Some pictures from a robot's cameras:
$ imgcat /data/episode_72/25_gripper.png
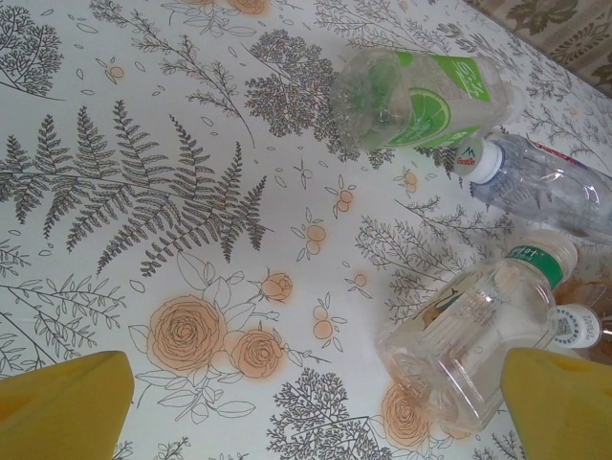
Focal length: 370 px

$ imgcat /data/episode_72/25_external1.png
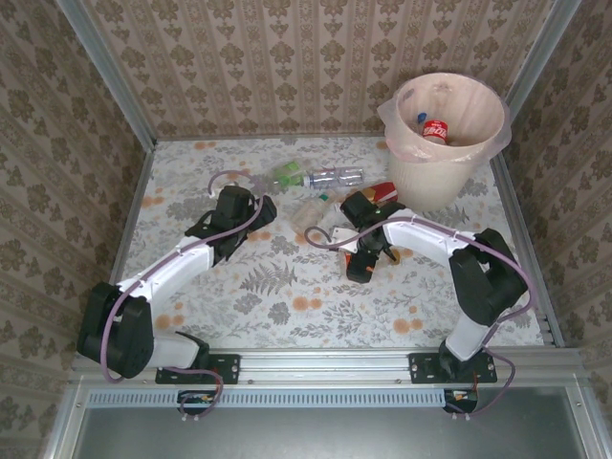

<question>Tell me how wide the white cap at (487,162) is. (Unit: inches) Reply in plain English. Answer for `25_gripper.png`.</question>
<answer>Maybe 1.3 in.</answer>
